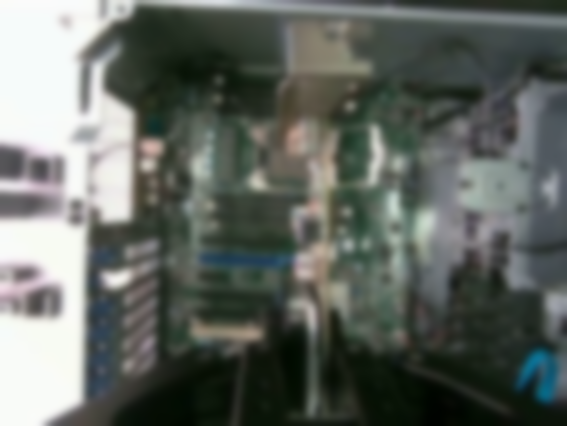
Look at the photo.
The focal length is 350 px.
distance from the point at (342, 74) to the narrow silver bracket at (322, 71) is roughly 0.6 cm
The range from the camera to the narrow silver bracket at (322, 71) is 10.4 cm.
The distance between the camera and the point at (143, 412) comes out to 8.0 cm.
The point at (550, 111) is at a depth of 32.4 cm.
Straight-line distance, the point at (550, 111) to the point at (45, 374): 62.5 cm.
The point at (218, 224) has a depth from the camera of 38.1 cm.
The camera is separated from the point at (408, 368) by 9.7 cm.
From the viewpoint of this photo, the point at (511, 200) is 32.0 cm away.
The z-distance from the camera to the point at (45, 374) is 42.3 cm.
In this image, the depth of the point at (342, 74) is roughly 10.4 cm.
